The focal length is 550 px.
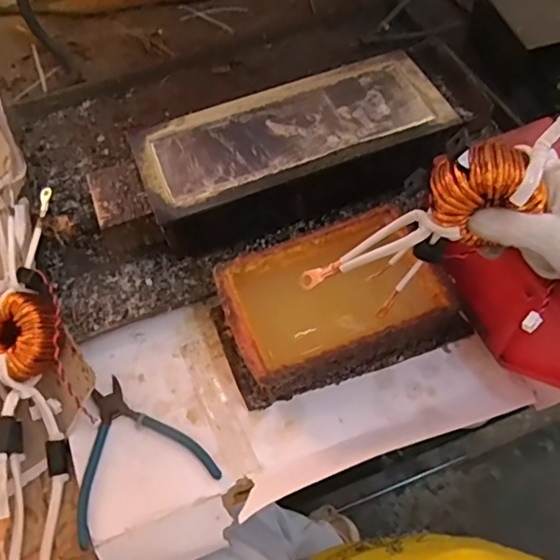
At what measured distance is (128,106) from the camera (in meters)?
0.754

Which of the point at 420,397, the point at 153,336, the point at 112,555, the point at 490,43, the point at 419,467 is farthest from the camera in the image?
the point at 419,467

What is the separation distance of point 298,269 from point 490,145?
0.718 feet

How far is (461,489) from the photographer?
3.891 ft

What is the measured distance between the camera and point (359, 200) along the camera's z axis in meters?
0.644

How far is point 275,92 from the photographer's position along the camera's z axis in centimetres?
63.7

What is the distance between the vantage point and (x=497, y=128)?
2.317ft

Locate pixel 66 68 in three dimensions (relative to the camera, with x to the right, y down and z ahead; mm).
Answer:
(-317, -314, 820)

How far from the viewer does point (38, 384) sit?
52.5cm

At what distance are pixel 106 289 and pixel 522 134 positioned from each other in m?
0.457

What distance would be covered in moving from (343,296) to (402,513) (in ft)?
2.665

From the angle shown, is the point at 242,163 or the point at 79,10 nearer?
the point at 242,163

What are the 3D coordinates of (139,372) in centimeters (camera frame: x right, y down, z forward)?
(-14.0, 9.2, 55.1)

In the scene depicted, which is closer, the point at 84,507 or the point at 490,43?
the point at 84,507

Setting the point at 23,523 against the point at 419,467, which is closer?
the point at 23,523

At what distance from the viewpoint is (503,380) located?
0.519 m

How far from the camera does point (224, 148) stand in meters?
0.596

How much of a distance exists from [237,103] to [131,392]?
1.100 feet

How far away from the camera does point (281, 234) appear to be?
62.8 cm

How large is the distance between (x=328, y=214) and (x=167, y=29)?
0.460 meters

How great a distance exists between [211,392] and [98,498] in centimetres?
13.4

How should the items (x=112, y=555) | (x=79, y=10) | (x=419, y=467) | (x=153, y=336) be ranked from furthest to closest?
(x=419, y=467) > (x=79, y=10) > (x=153, y=336) > (x=112, y=555)

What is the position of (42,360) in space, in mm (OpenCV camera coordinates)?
(-213, 72, 497)
